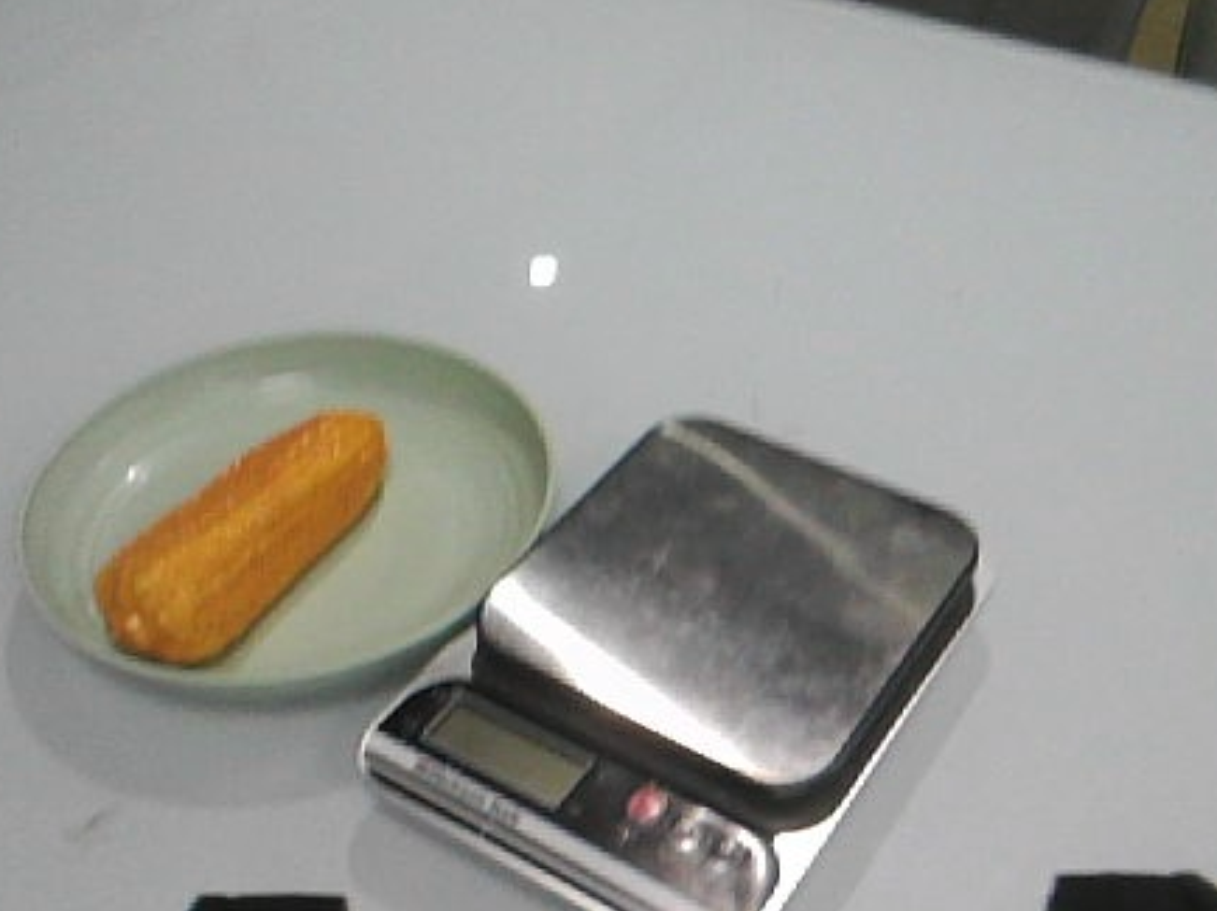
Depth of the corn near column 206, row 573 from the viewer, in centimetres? 46.8
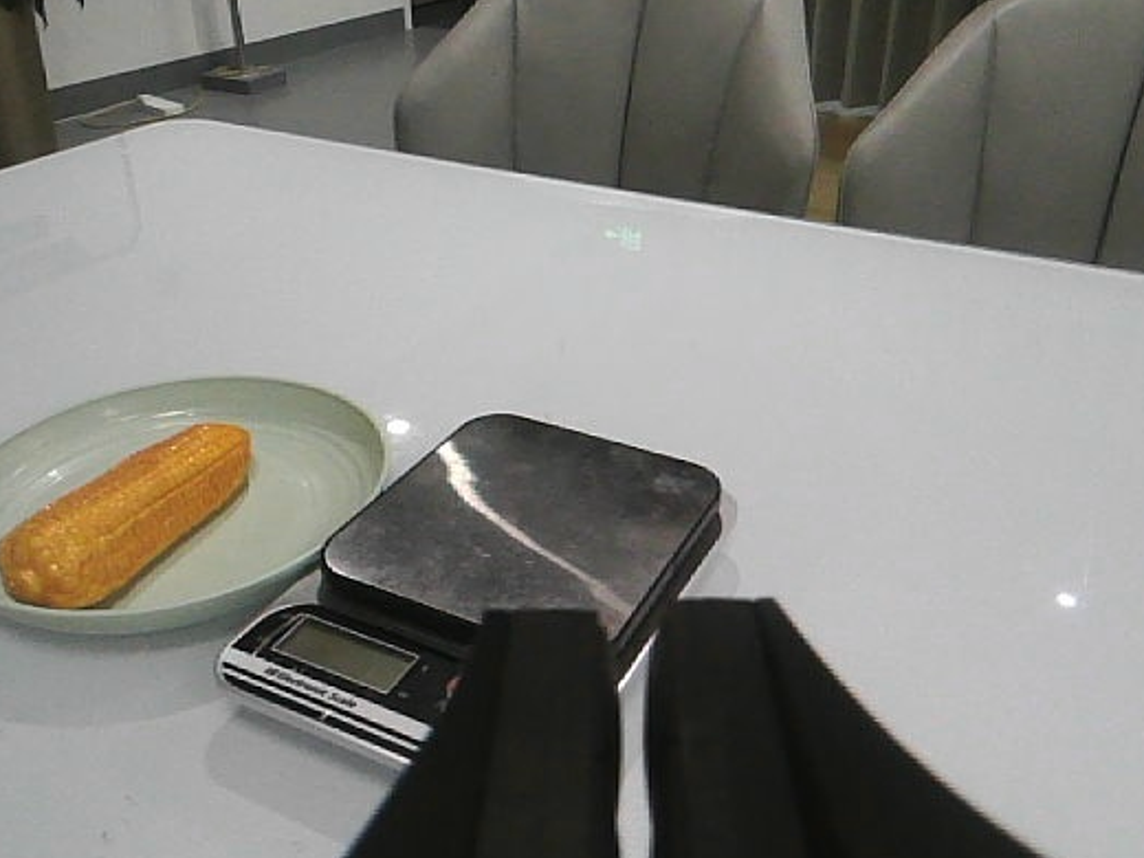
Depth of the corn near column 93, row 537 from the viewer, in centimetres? 44.7
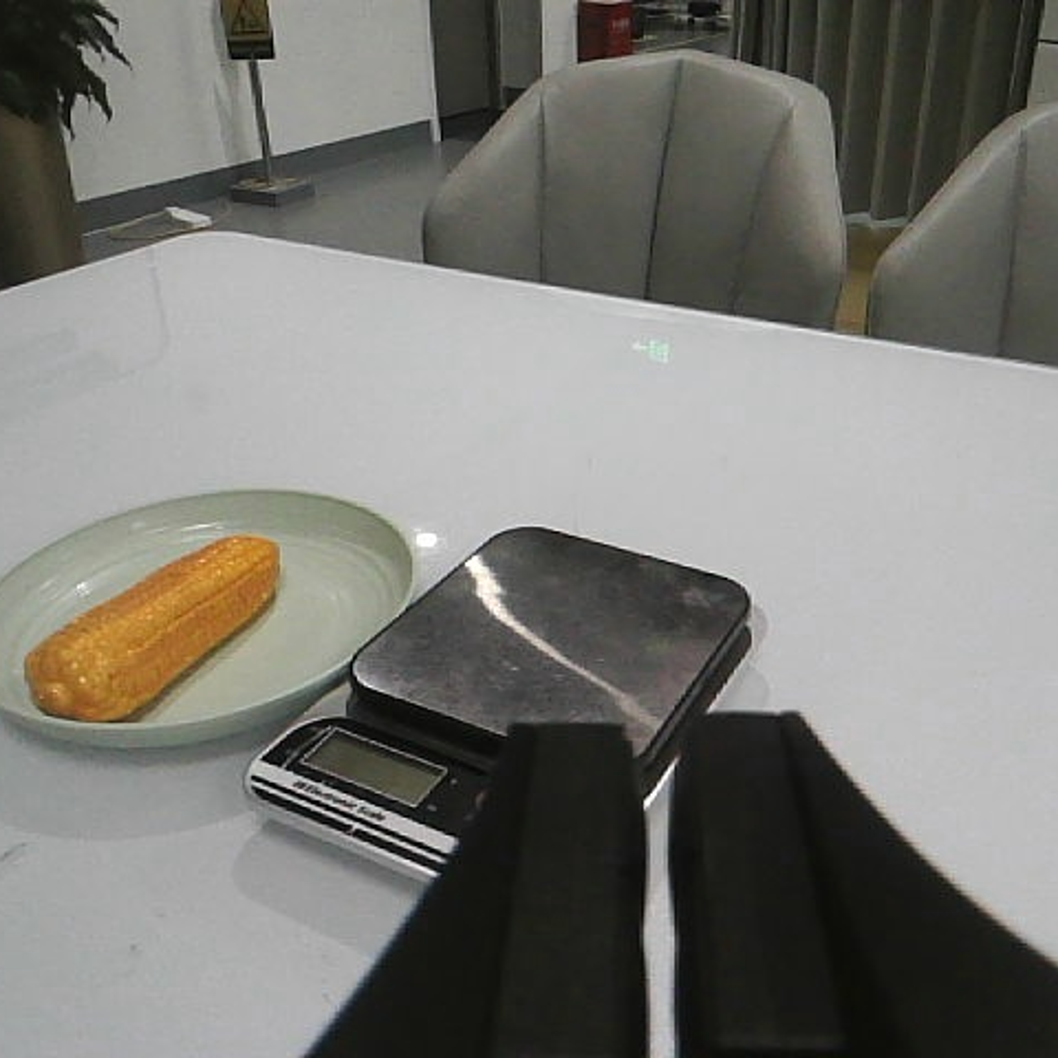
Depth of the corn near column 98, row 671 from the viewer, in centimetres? 43.8
